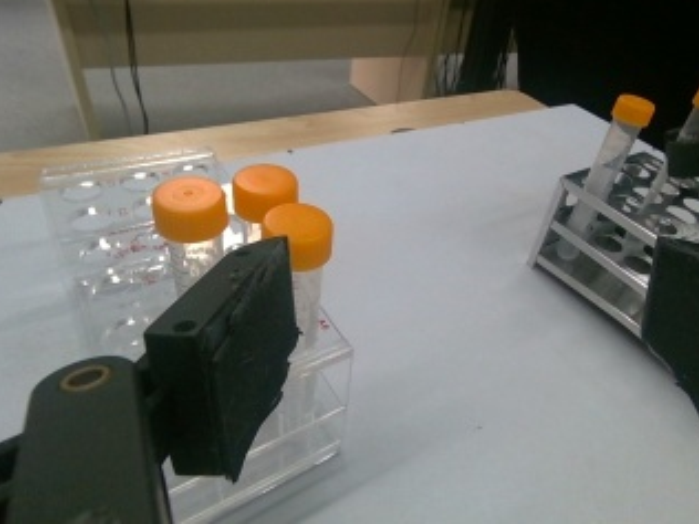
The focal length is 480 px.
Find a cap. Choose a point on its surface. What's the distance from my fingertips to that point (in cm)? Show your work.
Where the fingertips would meet: at (460, 290), depth ~ 11.4 cm
Cap: at (266, 186), depth ~ 15.4 cm
Forward = object depth - fingertip depth = 15.4 - 11.4 = 4.0 cm
Right of the fingertips ~ -5.9 cm
Down from the fingertips ~ -3.1 cm
Total distance = sqrt(forward**2 + right**2 + down**2) = sqrt(4.0**2 + (-5.9)**2 + (-3.1)**2) = 7.8 cm
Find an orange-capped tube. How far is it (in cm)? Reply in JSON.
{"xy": [186, 202], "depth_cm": 14.0}
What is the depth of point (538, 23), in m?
1.409
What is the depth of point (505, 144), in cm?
49.7
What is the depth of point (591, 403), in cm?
26.2
